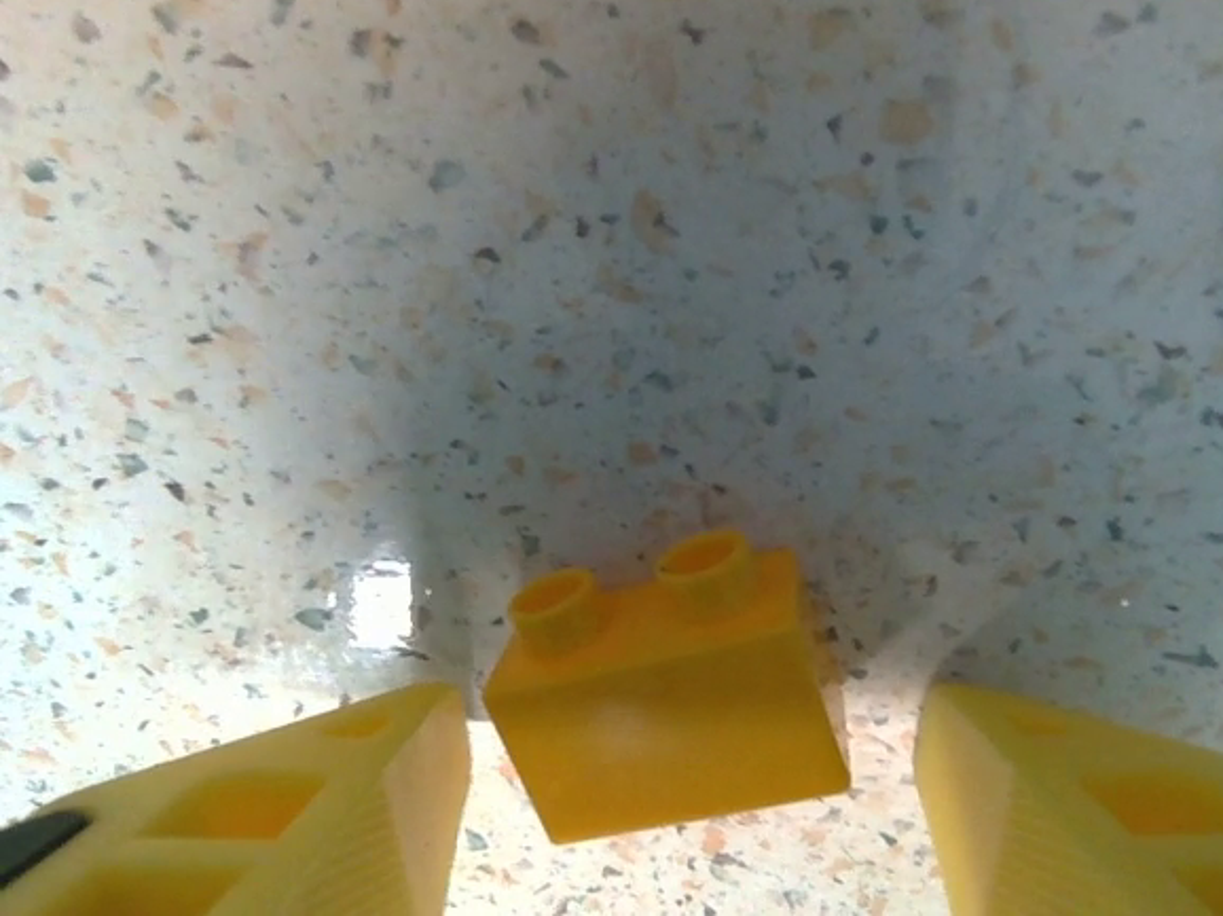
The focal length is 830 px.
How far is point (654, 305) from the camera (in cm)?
8.0
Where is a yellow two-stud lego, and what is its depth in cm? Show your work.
Pixel: (667, 713)
Endpoints: (497, 731), (814, 653)
Apparent span = sqrt((814 - 497)**2 + (731 - 653)**2) = 326 px
Real span ~ 3.2 cm
Distance from the camera = focal length * real span / apparent span = 830 * 3.2 / 326 = 8.1 cm
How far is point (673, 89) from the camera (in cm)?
7.3
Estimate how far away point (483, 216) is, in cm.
7.9
